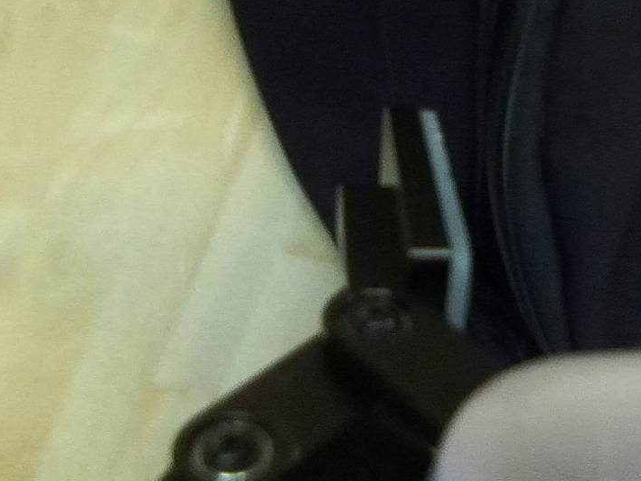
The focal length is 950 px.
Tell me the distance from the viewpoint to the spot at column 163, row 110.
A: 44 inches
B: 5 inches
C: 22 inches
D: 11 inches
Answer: D
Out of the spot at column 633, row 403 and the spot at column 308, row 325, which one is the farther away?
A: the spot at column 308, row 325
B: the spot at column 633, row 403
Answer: A
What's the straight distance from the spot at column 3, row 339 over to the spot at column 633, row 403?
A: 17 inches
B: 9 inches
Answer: B
